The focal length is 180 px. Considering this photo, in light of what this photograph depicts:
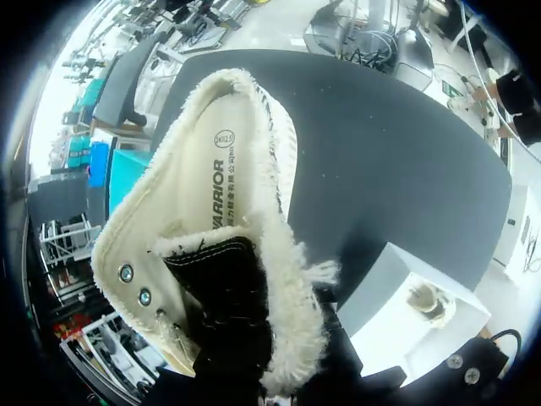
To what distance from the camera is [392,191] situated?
30.2cm

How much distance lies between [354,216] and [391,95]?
28.5 cm

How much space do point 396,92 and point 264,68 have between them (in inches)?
12.59

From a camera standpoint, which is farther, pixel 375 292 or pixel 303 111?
pixel 303 111

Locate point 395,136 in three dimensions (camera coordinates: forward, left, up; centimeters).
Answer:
(28.4, -24.3, 14.7)

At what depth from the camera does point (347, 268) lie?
1.157 feet

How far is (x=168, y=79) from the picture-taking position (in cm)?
122.4

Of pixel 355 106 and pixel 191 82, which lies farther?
pixel 191 82

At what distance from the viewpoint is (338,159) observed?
33.1 cm

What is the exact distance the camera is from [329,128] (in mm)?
327

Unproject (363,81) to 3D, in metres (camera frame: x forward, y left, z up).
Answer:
(0.283, -0.191, 0.278)

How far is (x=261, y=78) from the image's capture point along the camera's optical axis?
354 millimetres

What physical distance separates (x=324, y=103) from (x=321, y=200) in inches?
8.15

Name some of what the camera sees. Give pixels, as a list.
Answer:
- black tongue [221, 288]
- shoe [224, 194]

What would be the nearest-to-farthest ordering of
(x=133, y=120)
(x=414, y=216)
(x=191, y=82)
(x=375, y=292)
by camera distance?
(x=375, y=292), (x=414, y=216), (x=191, y=82), (x=133, y=120)

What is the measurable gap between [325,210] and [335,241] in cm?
7.0

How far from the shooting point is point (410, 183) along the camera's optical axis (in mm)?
286

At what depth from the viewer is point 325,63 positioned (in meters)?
0.301
